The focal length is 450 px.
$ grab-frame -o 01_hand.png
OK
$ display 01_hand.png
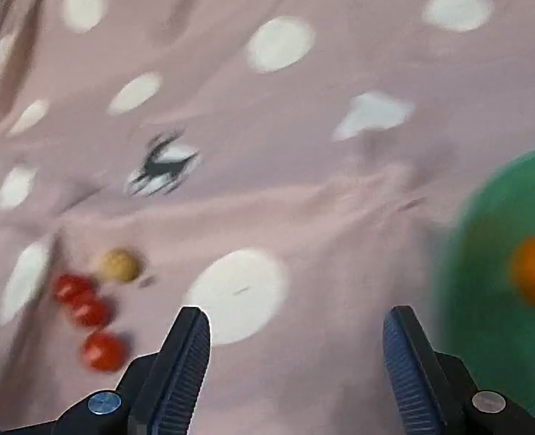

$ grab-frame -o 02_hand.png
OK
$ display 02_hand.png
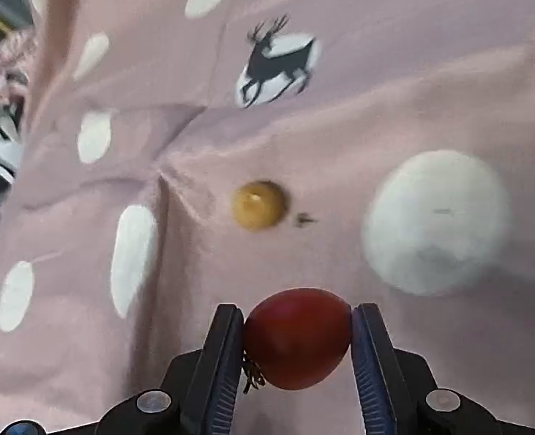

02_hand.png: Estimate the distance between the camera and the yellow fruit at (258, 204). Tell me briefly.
The camera is 23.8 centimeters from the yellow fruit at (258, 204).
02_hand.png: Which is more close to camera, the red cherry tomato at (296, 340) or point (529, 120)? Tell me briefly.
The nearer one is the red cherry tomato at (296, 340).
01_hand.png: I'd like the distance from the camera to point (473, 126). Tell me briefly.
Roughly 32.6 centimeters.
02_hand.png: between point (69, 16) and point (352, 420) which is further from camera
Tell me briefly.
point (69, 16)
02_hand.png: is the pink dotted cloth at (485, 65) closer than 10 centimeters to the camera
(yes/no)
No
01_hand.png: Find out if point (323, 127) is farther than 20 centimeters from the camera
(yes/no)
Yes
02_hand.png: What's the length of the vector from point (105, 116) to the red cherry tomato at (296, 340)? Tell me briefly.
It's about 35.0 centimeters.
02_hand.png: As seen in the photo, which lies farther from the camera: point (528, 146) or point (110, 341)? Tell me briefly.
Point (110, 341) is more distant.
